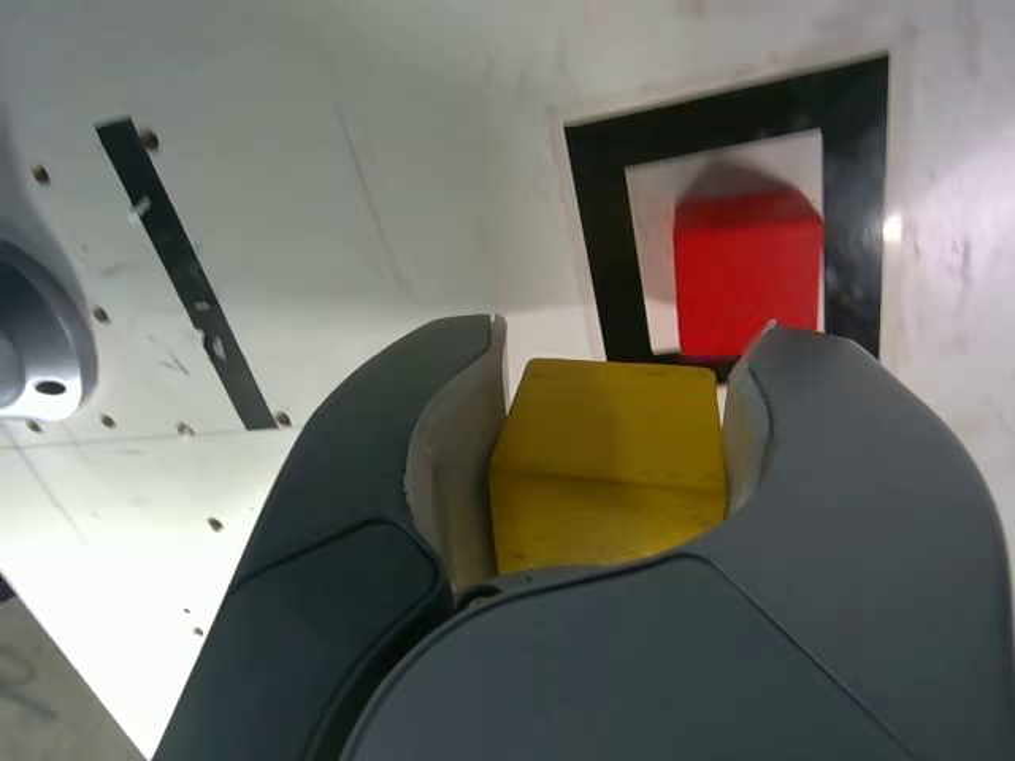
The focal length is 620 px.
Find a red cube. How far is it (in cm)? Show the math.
Position in the image: (746, 249)
Edges: (675, 277), (821, 269)
Size in pixels = sqrt((821 - 675)^2 + (277 - 269)^2) = 146 px
Real size ≈ 4.0 cm
Distance from the camera = focal length * real size / size in pixels = 620 * 4.0 / 146 = 17.0 cm
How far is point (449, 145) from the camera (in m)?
0.223
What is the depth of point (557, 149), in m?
0.215
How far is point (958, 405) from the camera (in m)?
0.223
